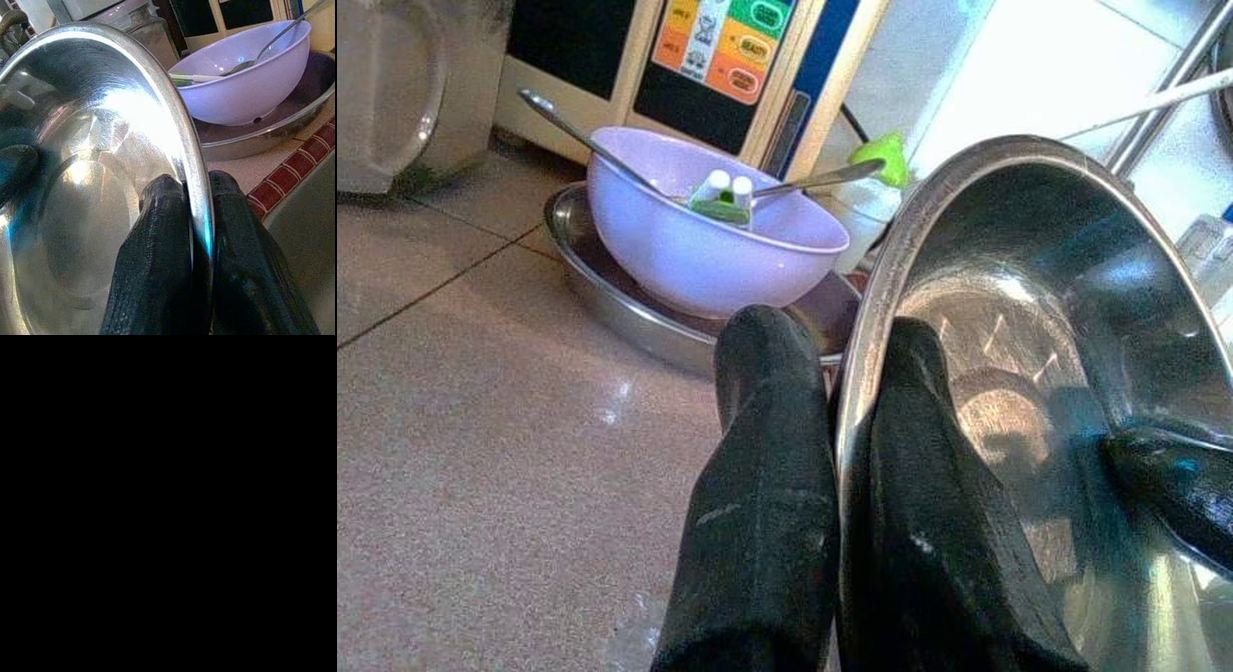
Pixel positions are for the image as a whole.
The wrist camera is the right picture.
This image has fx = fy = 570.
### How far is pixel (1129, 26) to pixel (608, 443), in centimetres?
around 52.7 cm

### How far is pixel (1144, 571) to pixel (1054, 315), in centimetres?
around 7.8 cm

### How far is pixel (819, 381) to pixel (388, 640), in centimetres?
around 11.7 cm

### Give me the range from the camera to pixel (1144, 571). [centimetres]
around 16.3 cm

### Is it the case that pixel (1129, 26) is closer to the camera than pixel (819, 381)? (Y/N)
N

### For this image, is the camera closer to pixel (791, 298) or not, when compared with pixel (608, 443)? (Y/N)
N

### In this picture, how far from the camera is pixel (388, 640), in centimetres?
around 12.3 cm

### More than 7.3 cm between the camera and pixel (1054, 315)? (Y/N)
Y

